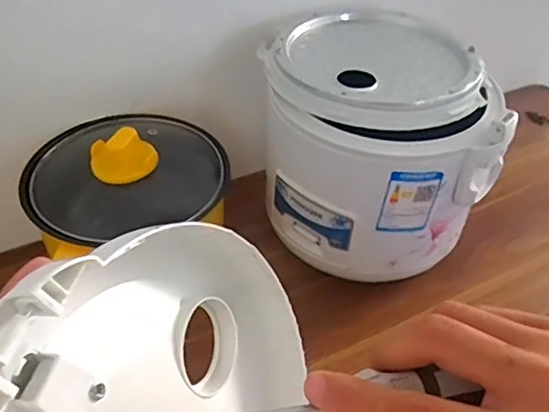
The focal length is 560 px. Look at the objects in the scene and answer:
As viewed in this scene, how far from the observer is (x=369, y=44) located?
53.5 cm

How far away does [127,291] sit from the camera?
252 millimetres

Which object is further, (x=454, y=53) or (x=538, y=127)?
(x=538, y=127)

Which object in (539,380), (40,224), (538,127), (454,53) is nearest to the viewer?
(539,380)

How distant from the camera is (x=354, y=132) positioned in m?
0.446

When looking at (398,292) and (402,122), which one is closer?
(402,122)

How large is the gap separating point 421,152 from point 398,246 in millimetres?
98

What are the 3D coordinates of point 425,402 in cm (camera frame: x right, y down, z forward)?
(5.4, 7.0, 20.0)

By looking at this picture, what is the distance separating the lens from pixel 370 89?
466 mm

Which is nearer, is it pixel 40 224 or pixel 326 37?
pixel 40 224

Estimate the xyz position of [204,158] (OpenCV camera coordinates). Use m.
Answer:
(-0.070, -0.047, 0.553)

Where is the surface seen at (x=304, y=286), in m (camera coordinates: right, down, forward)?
(0.030, 0.079, 0.547)

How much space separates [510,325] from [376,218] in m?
0.249

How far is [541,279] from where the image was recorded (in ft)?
1.875

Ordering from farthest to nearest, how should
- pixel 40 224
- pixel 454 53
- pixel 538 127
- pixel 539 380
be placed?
pixel 538 127, pixel 454 53, pixel 40 224, pixel 539 380

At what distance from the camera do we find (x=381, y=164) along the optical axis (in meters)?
0.437

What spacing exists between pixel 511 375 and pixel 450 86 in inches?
12.58

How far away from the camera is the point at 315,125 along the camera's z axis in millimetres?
455

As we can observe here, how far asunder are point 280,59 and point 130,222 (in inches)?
8.21

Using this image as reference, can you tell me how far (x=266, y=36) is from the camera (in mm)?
561

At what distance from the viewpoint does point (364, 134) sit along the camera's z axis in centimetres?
44.5

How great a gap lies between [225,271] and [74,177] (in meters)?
0.282
